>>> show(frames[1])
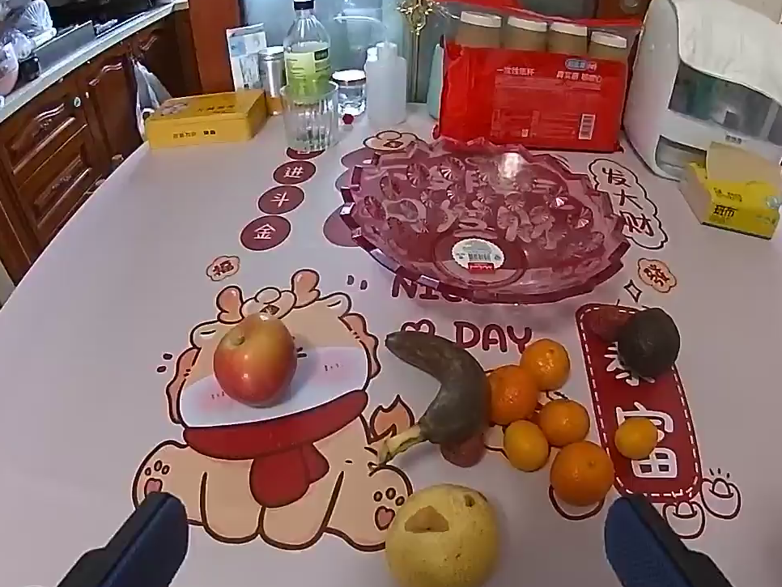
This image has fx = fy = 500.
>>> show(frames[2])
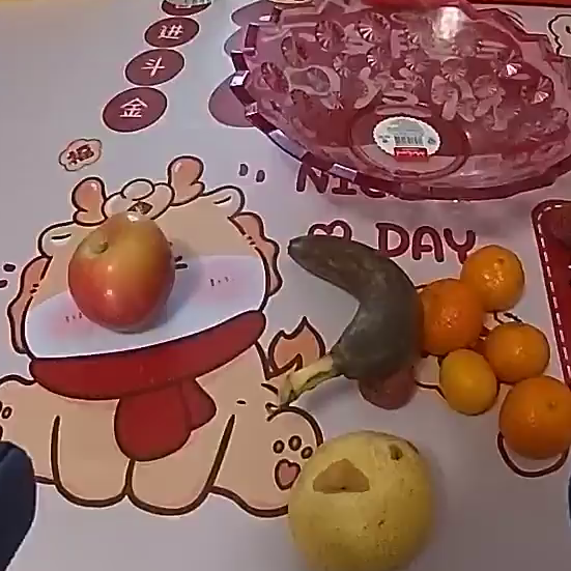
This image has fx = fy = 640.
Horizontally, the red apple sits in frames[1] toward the left.
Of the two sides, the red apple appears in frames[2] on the left.
